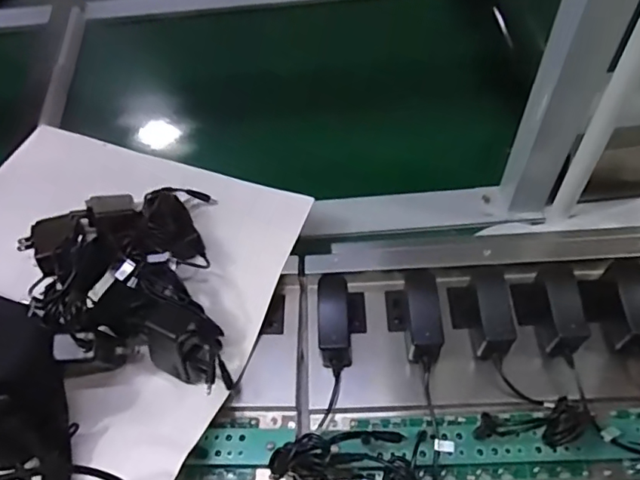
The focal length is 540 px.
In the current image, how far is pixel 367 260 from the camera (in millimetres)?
532

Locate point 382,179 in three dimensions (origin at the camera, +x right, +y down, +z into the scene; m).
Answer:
(0.111, -0.108, 0.963)

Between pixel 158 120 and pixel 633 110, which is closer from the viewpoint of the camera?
pixel 633 110

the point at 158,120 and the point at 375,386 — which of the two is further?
the point at 158,120

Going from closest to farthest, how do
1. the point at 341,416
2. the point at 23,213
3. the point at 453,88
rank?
the point at 341,416 < the point at 23,213 < the point at 453,88

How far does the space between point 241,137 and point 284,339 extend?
1.504ft

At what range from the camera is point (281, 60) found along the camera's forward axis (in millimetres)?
836

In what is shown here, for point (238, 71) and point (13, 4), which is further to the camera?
point (13, 4)

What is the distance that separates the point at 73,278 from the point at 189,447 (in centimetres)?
16.6

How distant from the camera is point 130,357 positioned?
1.680 ft

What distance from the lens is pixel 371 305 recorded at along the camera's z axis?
52.2 centimetres

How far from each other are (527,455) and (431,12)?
66.5cm

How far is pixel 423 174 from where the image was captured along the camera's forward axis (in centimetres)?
96.7

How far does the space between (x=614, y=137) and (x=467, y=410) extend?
1.072 feet

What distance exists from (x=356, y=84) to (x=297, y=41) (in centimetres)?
12.1

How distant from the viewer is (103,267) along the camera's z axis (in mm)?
472

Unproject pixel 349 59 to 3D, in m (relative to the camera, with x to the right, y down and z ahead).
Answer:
(0.048, -0.288, 0.862)

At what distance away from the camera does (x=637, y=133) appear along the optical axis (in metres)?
0.56

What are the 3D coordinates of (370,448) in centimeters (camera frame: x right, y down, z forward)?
(4.2, 17.4, 45.1)

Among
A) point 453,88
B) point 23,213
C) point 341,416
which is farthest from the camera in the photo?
point 453,88

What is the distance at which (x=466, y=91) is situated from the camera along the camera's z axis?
90.6cm

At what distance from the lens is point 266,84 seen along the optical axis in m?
0.85

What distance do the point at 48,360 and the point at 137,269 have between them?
10.0 cm
